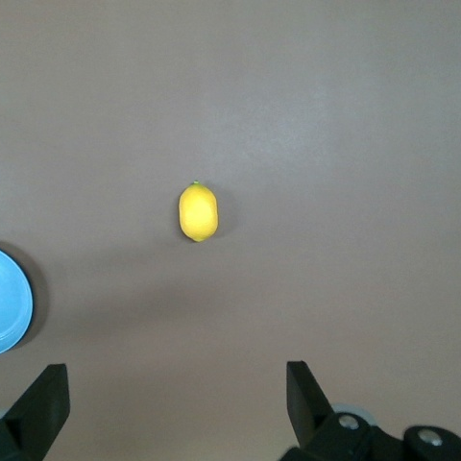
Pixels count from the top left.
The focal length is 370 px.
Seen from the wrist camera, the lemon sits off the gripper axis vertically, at sixty millimetres up.
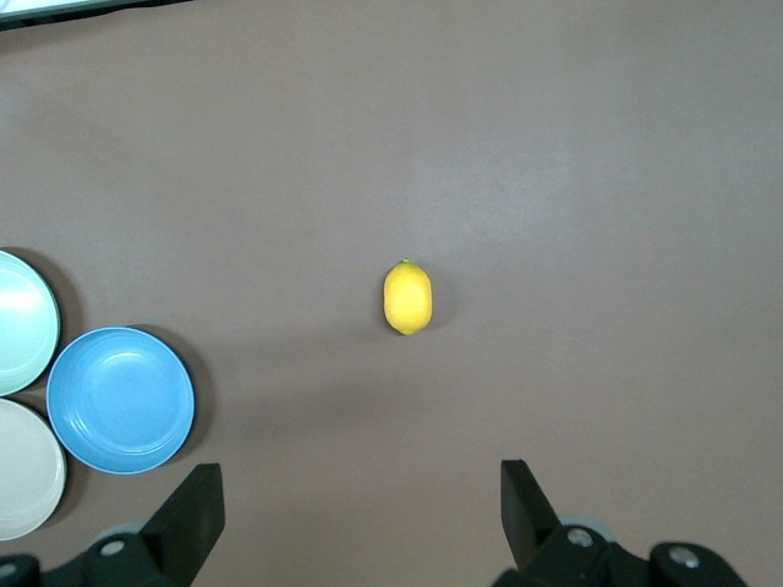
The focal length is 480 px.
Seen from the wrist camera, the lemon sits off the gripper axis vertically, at twenty-four millimetres up.
